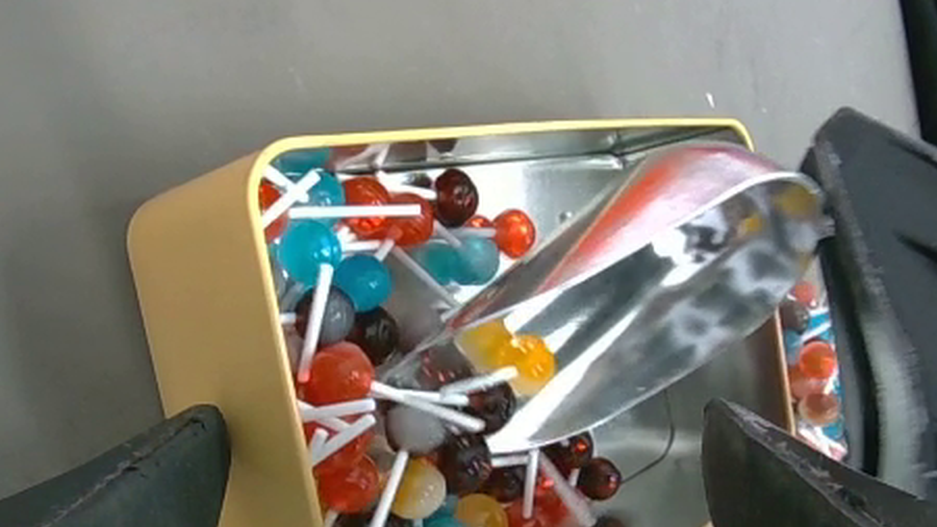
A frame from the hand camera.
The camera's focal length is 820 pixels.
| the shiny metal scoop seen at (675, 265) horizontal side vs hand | Right. |
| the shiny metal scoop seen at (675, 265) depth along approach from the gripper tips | 1.7 inches. |
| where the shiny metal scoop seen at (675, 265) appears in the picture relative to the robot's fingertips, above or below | Above. |
